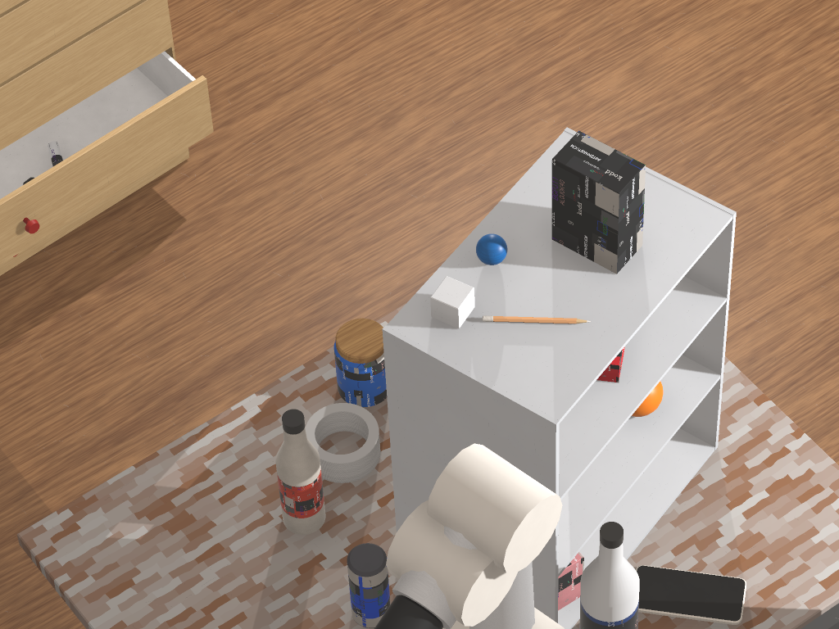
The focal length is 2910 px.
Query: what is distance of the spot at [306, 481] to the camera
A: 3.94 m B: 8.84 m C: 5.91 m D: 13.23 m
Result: A: 3.94 m
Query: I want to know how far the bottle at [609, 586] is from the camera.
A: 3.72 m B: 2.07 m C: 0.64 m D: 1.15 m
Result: A: 3.72 m
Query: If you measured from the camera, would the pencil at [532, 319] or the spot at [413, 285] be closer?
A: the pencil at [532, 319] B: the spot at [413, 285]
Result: A: the pencil at [532, 319]
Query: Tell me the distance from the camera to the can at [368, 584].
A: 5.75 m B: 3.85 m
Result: B: 3.85 m
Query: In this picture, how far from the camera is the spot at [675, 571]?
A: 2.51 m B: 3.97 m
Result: B: 3.97 m
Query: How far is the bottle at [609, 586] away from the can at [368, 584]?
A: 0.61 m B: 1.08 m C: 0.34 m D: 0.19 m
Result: C: 0.34 m
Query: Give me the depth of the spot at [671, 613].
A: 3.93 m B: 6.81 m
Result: A: 3.93 m
